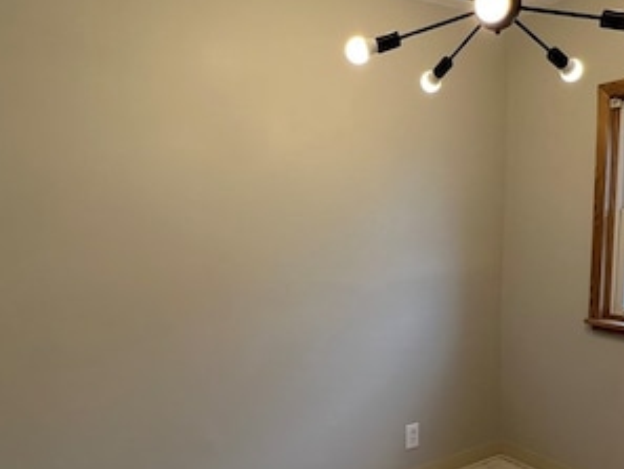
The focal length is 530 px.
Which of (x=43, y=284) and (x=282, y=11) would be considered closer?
(x=43, y=284)

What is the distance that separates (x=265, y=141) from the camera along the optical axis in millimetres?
2239

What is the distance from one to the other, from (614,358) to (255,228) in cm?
172

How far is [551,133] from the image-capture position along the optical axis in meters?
2.57

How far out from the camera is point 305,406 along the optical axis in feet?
7.65

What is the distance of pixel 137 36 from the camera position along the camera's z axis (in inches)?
80.3

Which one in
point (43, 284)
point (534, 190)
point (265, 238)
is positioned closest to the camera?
point (43, 284)

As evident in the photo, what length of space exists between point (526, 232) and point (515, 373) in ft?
2.56

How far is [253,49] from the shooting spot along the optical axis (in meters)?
2.23

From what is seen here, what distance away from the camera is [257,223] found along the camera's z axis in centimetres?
222

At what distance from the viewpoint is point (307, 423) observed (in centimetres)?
234

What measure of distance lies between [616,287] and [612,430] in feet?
2.24

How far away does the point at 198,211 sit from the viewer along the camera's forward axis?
2.12m

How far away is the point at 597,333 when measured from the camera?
234 centimetres

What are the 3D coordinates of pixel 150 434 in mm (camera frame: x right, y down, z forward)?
(-595, 767, 2029)

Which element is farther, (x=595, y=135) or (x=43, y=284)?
(x=595, y=135)

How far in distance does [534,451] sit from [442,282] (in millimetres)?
1090

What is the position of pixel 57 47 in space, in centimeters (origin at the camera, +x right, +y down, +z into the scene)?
(-77, -56, 193)

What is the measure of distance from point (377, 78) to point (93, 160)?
1218 mm

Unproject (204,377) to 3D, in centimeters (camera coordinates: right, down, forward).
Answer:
(-41, 58, 213)

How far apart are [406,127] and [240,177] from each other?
2.78ft

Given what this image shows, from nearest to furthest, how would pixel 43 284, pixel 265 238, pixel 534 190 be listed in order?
pixel 43 284 < pixel 265 238 < pixel 534 190

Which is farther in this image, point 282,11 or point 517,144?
point 517,144
